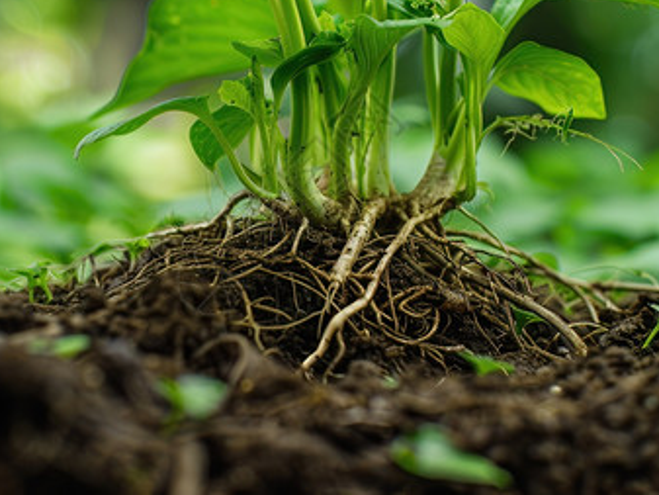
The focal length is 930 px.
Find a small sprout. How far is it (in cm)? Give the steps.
Position in the image: (444, 460)
Endpoints: (394, 443), (511, 482)
Size in pixels = √((511 − 394)² + (482 − 443)²) = 123 px
Real size ≈ 4.0 cm
Depth = focal length × real size / size in pixels = 930 × 4.0 / 123 = 30.2 cm
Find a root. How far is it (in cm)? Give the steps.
Position in the image: (370, 288)
Endpoints: (304, 370), (439, 206)
Size in pixels = √((439 − 304)² + (370 − 206)²) = 212 px
Real size ≈ 9.7 cm
Depth = focal length × real size / size in pixels = 930 × 9.7 / 212 = 42.6 cm
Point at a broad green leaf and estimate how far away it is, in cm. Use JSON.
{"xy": [194, 38], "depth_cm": 56.3}
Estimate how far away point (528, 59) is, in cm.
49.6
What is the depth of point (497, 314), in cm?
49.1
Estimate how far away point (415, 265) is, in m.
0.490
